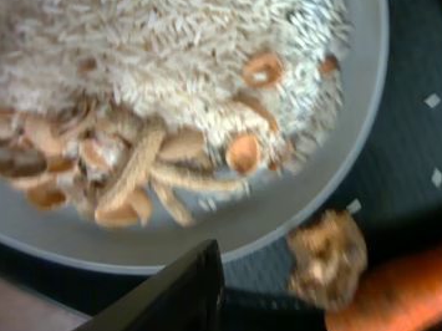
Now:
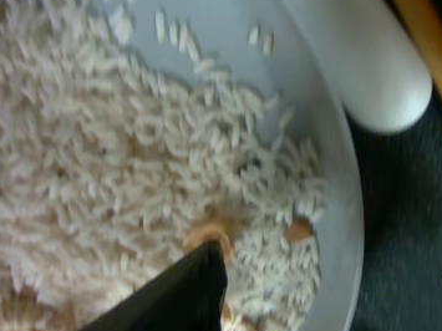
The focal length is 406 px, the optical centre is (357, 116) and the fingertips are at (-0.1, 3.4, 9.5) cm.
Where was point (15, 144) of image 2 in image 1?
out of view
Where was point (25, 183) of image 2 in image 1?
[128, 16]
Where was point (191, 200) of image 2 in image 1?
[250, 39]
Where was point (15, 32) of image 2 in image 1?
out of view
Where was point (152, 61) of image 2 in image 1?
out of view
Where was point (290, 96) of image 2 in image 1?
out of view
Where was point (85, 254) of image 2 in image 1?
[172, 75]
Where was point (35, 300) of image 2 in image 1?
[131, 111]
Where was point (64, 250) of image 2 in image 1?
[156, 71]
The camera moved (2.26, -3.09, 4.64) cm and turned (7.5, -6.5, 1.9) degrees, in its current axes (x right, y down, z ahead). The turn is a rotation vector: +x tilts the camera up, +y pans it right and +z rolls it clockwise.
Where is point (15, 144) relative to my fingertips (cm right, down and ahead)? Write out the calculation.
Match in image 1: out of view, so can't triangulate
Estimated depth ≈ 10.5 cm
Right of the camera ≈ -9.0 cm
Down from the camera ≈ 0.7 cm
Offset = (right, down, depth) − fingertips = (-9.0, 0.7, 10.5) − (-0.1, 3.4, 9.5) = (-8.9, -2.7, 1.0) cm
Would the fingertips close on that exact spot? no
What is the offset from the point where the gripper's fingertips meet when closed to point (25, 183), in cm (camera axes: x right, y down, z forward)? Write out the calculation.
Match in image 1: (128, 16)
Lens distortion: small
With the camera's turn undone = (128, 16) rotated by (-7.5, 6.5, -1.9) degrees = (187, 81)
Disparity in x = 187 − 25 = 162 px
Pixels from centre = 187 − 357 = -170 px
Depth = (focal length × move right − pixels from centre × move ahead) / disparity = (406 × 2.26 − (-170) × 4.64) / 162 = (917.56 − (-788.8)) / 162 = 1706.36 / 162 = 10.5 cm
Right of the camera = (x − centre x) × depth / focal length = (25 − 357) × 10.5 / 406 = -8.6 cm
Down from the camera = (y − centre y) × depth / focal length = (183 − 116) × 10.5 / 406 = 1.7 cm
Offset = (right, down, depth) − fingertips = (-8.6, 1.7, 10.5) − (-0.1, 3.4, 9.5) = (-8.5, -1.7, 1.0) cm
Would the fingertips close on that exact spot? no
